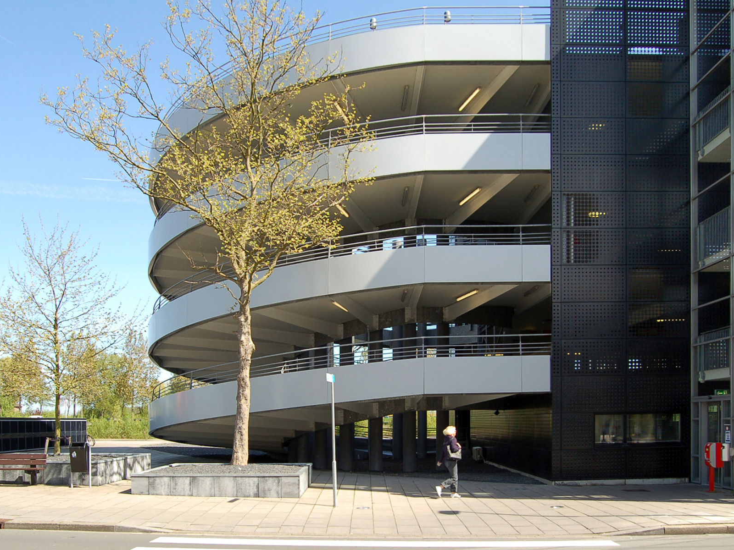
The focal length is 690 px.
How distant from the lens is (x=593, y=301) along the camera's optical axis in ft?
64.1

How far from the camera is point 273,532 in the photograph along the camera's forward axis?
1139 centimetres

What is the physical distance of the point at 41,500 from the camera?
14629 millimetres

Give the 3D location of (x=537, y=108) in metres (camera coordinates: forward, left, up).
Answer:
(22.98, -5.68, 5.55)

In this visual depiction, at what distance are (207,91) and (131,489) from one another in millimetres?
10613

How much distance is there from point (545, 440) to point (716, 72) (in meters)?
11.7

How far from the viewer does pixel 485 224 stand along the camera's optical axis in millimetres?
24349

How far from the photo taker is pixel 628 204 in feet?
65.2

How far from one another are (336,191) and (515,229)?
935cm

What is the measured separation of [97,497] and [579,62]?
684 inches

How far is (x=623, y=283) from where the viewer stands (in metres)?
19.6

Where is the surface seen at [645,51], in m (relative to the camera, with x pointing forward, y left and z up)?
(20.34, -8.16, 6.58)

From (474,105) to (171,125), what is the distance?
11.9 metres

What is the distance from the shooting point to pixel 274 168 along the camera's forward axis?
748 inches

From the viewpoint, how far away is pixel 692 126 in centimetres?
2008

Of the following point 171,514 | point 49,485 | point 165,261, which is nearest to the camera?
point 171,514

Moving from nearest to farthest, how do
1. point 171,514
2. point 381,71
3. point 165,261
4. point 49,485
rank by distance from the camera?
point 171,514, point 49,485, point 381,71, point 165,261

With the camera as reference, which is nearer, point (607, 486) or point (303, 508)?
point (303, 508)

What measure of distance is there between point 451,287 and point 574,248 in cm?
366

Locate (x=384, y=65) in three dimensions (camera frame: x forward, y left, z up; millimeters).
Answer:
(21224, -541, 6479)

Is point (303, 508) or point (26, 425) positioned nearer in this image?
point (303, 508)

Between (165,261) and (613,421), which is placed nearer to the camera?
(613,421)

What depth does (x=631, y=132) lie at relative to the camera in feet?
65.8
